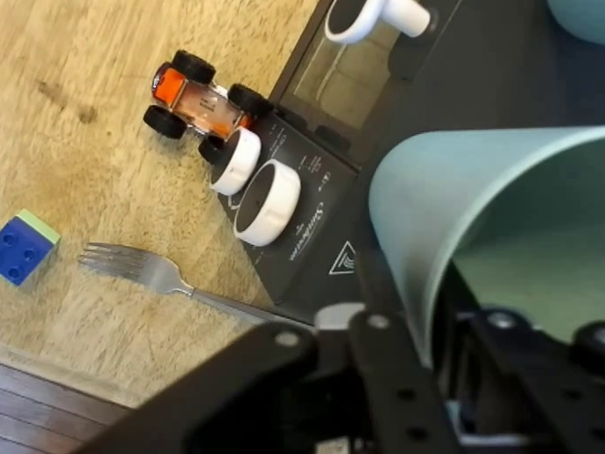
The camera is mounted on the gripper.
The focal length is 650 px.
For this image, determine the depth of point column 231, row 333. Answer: Close to 49.9 cm.
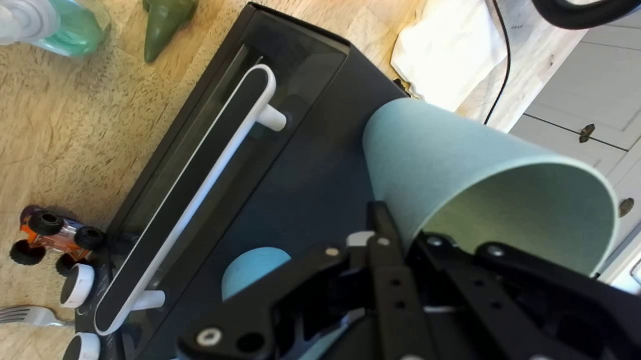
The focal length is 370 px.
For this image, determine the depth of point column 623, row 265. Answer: Close to 110.1 cm.
